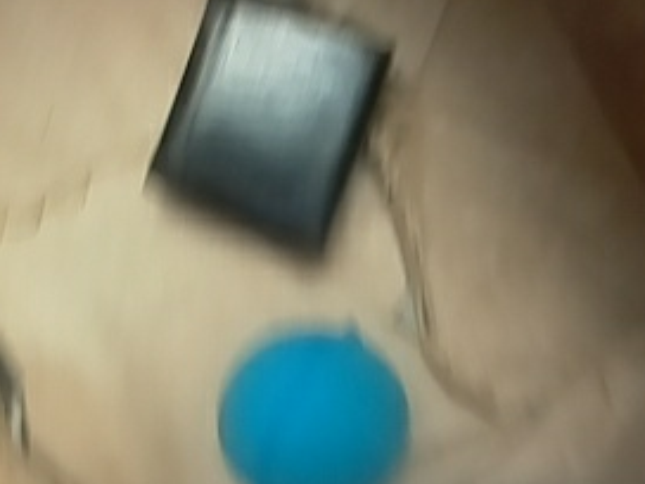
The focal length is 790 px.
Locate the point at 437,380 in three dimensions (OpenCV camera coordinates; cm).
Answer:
(2.6, 3.1, 18.3)

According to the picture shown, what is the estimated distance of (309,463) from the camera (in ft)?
0.56

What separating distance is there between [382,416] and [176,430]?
47 mm

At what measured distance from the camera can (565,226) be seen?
0.19 m

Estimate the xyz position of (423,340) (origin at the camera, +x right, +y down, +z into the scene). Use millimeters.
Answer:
(23, 22, 184)

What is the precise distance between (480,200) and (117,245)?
8.3 centimetres

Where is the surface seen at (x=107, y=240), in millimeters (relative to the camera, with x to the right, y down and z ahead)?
(-50, -1, 182)

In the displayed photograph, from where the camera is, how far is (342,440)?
0.17 m

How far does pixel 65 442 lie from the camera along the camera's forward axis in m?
0.17

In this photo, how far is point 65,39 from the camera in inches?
7.33

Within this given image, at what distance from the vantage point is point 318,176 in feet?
0.56

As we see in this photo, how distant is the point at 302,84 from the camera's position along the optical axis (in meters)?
0.17

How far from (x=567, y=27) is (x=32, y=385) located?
0.15 meters

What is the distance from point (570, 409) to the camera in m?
0.18

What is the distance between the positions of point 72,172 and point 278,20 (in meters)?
0.06

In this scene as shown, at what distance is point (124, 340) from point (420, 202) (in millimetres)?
75

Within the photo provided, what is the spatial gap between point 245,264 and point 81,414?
0.05 meters

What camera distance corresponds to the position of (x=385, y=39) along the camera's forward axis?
189 mm
